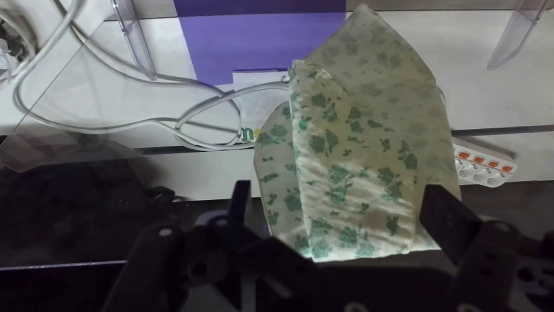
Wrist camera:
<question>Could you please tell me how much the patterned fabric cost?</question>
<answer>I'm sorry, but the photo can't tell me its price.</answer>
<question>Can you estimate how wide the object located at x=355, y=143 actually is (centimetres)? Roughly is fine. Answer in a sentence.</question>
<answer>The real-world width of the object located at x=355, y=143 is close to 17 cm.</answer>
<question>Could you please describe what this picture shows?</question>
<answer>A wrist-camera view looks down at a folded pale cloth with a green floral pattern between dark gripper fingers, with white cables, a purple item and a blister pack of pills on the surfaces around it.</answer>
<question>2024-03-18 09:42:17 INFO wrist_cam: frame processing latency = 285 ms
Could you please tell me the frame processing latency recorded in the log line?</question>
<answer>The recorded frame processing latency is 285 ms.</answer>
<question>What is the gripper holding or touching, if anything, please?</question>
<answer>Apparently a pale cloth with green flowers</answer>
